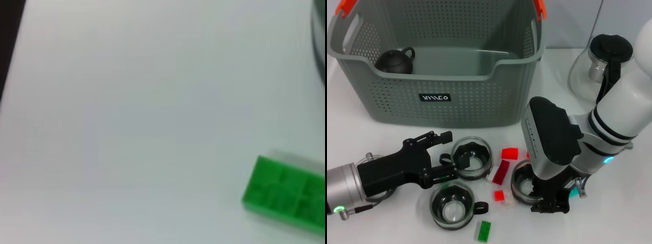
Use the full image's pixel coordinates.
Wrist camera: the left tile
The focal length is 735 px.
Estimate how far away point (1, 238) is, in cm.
23.5
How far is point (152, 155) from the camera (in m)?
0.242
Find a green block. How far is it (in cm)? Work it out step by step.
Position in the image: (302, 197)
Endpoints: (291, 223), (308, 172)
Size in the image = sqrt((308 - 291)^2 + (223 - 172)^2) = 54 px
Physical size ≈ 1.7 cm
Distance from the camera = focal length * physical size / size in the image = 735 * 1.7 / 54 = 23.1 cm
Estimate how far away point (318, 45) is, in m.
0.216
